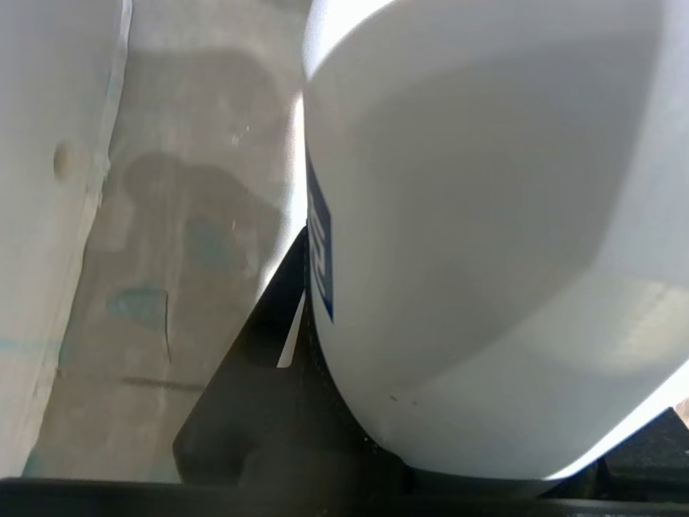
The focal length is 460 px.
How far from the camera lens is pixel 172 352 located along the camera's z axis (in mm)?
255

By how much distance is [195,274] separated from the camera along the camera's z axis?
0.27 meters

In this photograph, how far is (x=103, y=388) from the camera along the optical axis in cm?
24.7

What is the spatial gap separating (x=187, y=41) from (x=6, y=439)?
251mm

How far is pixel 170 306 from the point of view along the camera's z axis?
263mm

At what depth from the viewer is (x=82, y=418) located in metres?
0.24

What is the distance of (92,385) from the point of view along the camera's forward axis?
247mm

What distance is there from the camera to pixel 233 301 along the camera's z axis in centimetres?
26.6

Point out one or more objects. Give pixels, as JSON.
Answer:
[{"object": "white cleaner bottle", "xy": [527, 215]}]

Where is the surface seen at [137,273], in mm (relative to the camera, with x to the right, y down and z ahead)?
(-115, 9, 266)

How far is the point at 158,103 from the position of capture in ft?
0.98

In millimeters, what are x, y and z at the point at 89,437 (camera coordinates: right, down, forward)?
(-127, 89, 239)

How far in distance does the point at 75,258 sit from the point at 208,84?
135mm

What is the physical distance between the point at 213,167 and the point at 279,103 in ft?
0.20

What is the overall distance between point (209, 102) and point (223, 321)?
0.14m
